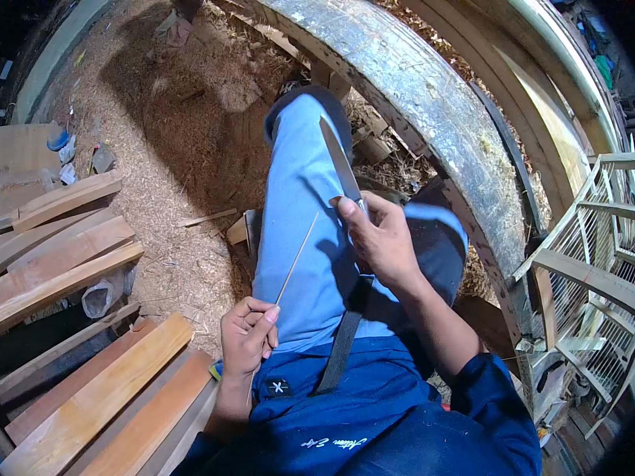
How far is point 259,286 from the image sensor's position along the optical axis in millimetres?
345

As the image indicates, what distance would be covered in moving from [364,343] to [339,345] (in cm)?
3.5

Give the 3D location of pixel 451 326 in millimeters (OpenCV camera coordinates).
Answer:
(189, 120, 286)

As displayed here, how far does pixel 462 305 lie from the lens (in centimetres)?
65.6

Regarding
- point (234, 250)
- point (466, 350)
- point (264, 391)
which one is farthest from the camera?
point (234, 250)

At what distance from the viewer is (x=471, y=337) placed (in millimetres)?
287

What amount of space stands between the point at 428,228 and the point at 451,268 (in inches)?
3.60

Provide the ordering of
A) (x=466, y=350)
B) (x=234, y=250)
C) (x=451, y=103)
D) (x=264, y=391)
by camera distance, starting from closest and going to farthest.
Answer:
(x=451, y=103)
(x=466, y=350)
(x=264, y=391)
(x=234, y=250)

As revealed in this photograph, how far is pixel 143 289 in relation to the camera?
845 millimetres

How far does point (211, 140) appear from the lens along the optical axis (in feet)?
2.701

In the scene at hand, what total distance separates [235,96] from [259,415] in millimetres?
1010

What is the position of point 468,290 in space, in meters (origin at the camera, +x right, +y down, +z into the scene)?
(0.574, 0.193, 0.776)

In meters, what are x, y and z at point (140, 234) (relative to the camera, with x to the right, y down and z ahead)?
(-0.744, -0.017, 0.831)

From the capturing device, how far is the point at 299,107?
31.1 cm

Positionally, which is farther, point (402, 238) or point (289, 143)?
point (289, 143)

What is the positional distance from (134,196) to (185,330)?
621 mm

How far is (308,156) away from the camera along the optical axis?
30.9 cm

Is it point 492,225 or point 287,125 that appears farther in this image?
point 287,125

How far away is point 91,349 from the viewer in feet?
2.461

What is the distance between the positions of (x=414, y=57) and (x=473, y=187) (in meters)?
0.187

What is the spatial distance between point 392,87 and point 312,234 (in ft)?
0.712

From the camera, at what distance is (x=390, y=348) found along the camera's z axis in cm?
32.7

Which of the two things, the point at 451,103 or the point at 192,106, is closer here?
the point at 451,103
